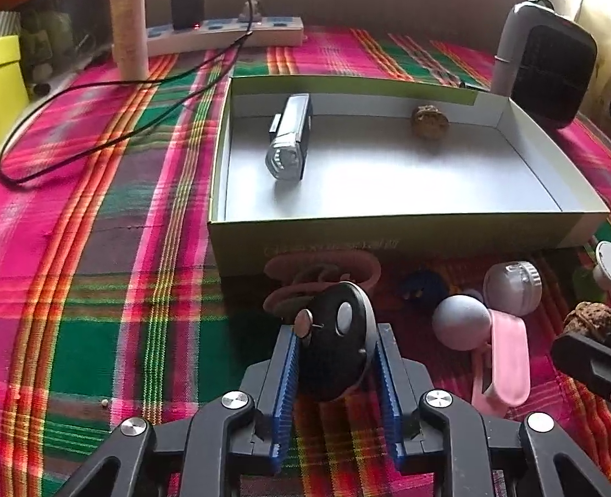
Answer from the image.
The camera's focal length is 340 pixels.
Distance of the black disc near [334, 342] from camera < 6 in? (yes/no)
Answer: Yes.
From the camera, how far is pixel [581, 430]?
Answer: 4.1 in.
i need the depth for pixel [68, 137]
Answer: 9.0 in.
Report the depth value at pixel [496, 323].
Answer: 4.7 in.
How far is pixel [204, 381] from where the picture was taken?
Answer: 4.8 in.
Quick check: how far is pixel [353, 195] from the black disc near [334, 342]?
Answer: 4.2 in.
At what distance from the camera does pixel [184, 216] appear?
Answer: 6.9 in.
